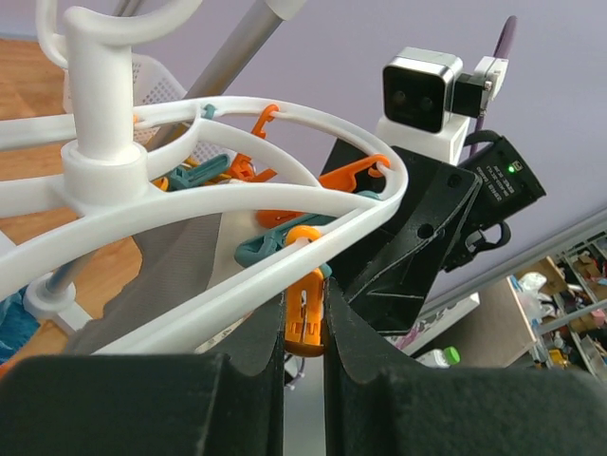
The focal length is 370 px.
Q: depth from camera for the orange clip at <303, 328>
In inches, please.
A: 4.8 inches
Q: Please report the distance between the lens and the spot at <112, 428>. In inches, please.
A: 1.2 inches
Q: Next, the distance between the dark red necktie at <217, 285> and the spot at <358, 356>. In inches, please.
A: This image doesn't seem to have a dark red necktie in it.
